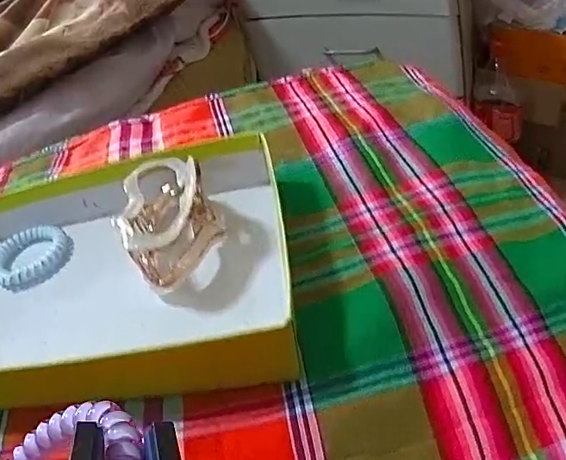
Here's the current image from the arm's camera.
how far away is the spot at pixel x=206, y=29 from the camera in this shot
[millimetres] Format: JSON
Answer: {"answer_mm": 918}
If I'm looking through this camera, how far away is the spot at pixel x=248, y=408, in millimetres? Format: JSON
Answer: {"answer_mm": 200}
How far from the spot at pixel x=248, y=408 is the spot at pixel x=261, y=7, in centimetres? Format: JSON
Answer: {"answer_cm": 84.0}
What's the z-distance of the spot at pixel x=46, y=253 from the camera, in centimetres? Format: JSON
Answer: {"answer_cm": 28.5}
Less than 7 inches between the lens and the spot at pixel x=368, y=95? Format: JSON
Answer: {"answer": false}
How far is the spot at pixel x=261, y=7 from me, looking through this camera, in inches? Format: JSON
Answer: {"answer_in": 35.4}
